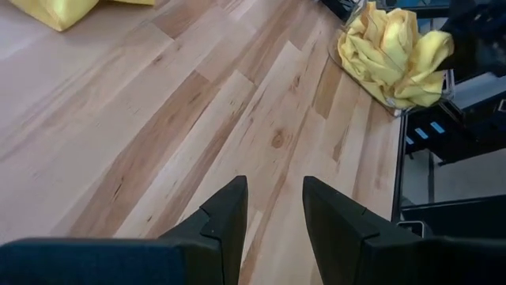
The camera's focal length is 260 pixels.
- Say the depth of the yellow towel at (390, 58). [millimeters]
- 472 mm
- narrower than 400 mm, the yellow towel at (390, 58)? Answer yes or no.
- yes
